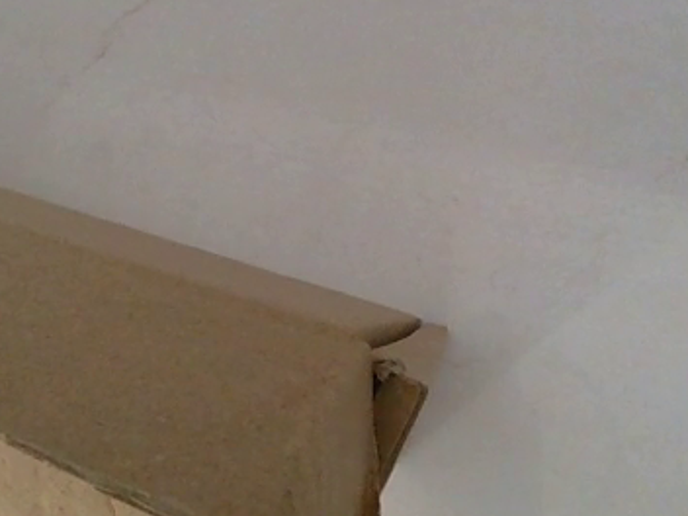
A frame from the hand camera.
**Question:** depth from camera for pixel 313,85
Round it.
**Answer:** 28 cm

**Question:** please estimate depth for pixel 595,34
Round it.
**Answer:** 27 cm

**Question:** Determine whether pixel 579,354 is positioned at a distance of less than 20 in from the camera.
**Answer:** yep

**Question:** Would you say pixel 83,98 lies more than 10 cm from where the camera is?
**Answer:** yep

